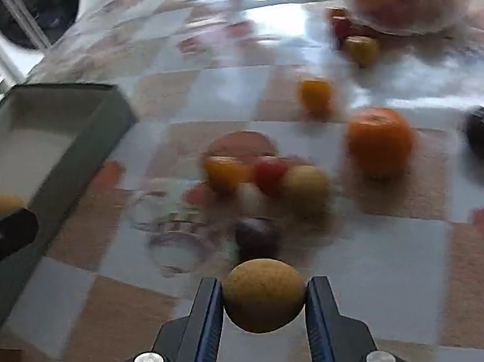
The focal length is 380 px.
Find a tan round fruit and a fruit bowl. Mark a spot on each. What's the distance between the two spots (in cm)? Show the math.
Tan round fruit: pixel (263, 292), depth ≈ 11.2 cm
Fruit bowl: pixel (390, 13), depth ≈ 25.2 cm
Difference across the image ≈ 19.1 cm
Depth difference = 25.2 − 11.2 = 14.0 cm
Total distance = √(difference across the image² + depth difference²) = √(19.1² + 14.0²) = 23.7 cm
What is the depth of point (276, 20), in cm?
32.9
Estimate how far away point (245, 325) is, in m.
0.12
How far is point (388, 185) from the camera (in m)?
0.20
